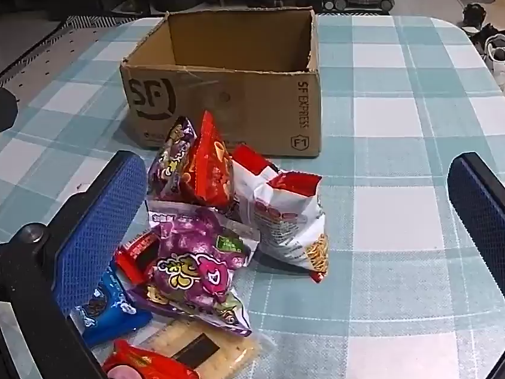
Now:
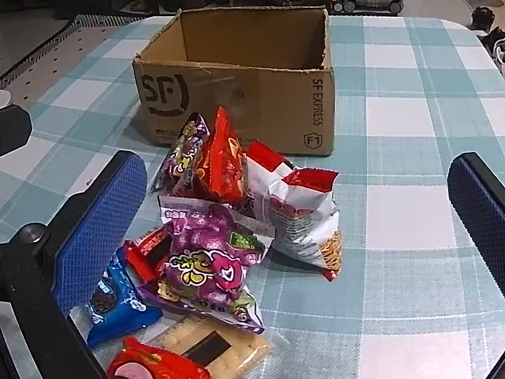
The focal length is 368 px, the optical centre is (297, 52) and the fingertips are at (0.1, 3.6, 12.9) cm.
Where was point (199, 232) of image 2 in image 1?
[185, 236]
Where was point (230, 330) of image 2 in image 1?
[218, 332]
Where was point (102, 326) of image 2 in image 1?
[93, 329]
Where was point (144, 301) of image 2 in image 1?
[134, 304]
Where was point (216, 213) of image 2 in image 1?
[203, 217]
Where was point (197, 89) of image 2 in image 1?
[183, 93]
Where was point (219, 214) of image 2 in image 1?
[205, 218]
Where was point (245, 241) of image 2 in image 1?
[231, 244]
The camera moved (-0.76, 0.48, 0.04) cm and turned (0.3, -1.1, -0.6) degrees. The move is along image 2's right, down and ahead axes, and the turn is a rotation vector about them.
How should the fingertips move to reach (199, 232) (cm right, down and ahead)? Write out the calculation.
Match in image 1: (185, 236)
Lens distortion: too large to triangulate
Depth: about 24.6 cm
Right of the camera: about -7.4 cm
Down from the camera: about 13.5 cm
From the fingertips = (right, down, depth) - fingertips = (-7.4, 13.5, 24.6) - (0.1, 3.6, 12.9) = (-7.5, 9.9, 11.7) cm
Would closing now pinch that exact spot? no
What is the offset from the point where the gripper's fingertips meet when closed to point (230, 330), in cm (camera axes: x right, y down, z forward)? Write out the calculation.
Match in image 1: (218, 332)
Lens distortion: too large to triangulate
Depth: about 20.6 cm
Right of the camera: about -4.8 cm
Down from the camera: about 19.9 cm
From the fingertips = (right, down, depth) - fingertips = (-4.8, 19.9, 20.6) - (0.1, 3.6, 12.9) = (-4.9, 16.3, 7.7) cm
Would closing now pinch that exact spot? no
